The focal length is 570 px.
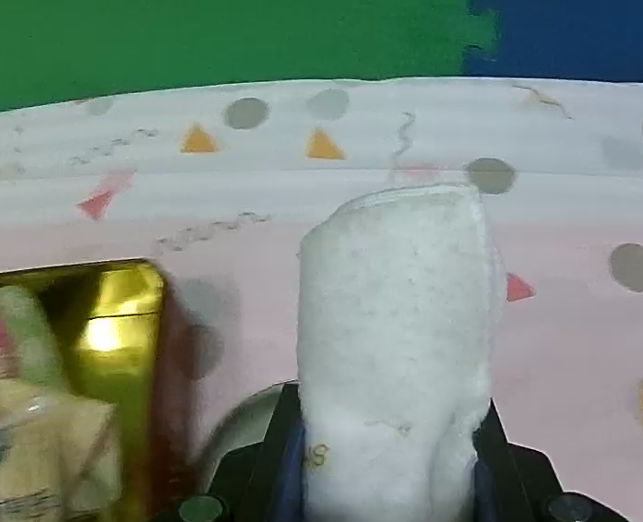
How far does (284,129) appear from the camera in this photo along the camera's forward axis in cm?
37.4

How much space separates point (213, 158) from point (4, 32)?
22.3cm

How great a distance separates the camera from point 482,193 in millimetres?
325

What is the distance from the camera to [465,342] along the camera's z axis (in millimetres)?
105

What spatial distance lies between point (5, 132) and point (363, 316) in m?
0.429

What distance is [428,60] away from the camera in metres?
0.400

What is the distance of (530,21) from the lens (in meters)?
0.367

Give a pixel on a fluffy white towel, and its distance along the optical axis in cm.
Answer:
(396,332), 10.5 cm

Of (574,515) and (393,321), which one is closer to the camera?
(574,515)

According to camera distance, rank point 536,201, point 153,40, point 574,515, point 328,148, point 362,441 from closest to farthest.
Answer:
point 574,515 < point 362,441 < point 536,201 < point 328,148 < point 153,40

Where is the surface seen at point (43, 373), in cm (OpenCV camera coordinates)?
(-13.4, 5.3, 24.6)

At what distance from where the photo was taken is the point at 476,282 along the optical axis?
10.7cm

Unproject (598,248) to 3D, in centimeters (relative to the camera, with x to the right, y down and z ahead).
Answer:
(15.6, -0.7, 29.5)

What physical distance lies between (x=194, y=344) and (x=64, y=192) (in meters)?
0.167

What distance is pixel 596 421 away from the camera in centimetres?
23.7

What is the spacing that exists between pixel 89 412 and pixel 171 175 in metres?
0.181

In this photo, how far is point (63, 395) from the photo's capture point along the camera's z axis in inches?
8.80

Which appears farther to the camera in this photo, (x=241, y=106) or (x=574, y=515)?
(x=241, y=106)
